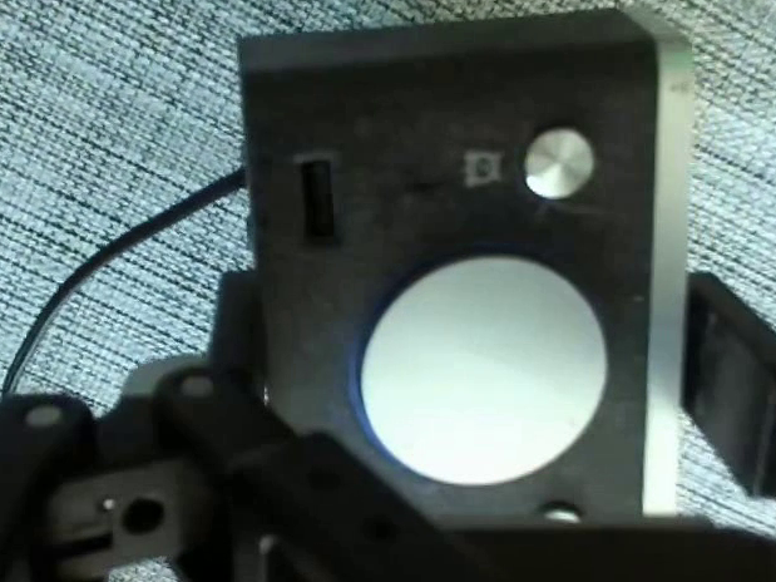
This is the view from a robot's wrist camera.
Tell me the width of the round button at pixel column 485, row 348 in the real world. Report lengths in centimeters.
3.8 centimeters
